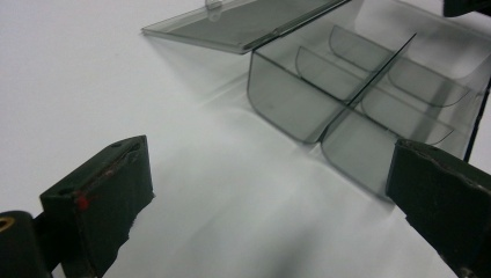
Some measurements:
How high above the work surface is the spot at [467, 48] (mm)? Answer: 27
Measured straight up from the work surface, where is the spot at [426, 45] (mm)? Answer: 18
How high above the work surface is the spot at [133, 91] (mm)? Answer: 0
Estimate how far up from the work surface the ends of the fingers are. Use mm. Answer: 37
